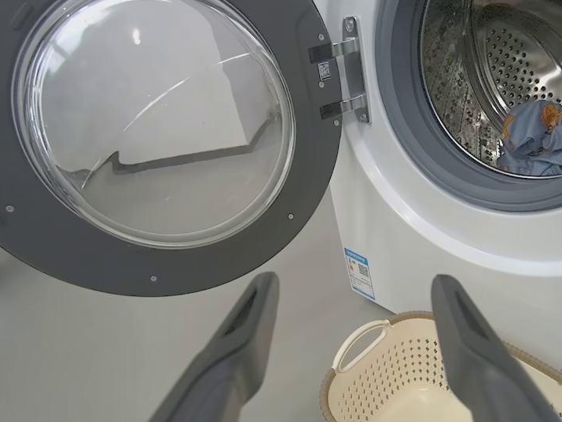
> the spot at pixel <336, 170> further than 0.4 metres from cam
Yep
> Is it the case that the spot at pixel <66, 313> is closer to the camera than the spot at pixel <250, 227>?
Nope
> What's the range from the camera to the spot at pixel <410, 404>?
Around 0.543 metres
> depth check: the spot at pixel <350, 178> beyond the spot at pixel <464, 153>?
Yep
